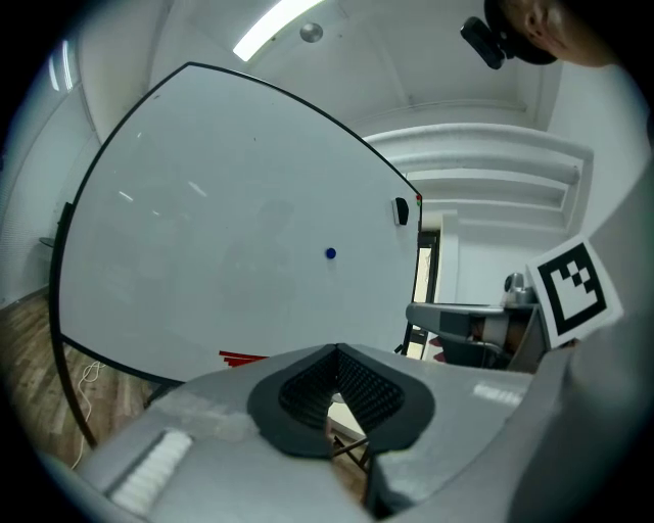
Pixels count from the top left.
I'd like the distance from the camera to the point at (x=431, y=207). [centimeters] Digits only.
100.6

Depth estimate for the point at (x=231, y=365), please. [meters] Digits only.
0.278

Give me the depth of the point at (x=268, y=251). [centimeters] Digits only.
34.0

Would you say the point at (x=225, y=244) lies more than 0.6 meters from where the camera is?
no

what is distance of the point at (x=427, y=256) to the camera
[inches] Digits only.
45.8

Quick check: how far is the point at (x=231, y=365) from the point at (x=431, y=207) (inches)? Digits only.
54.7

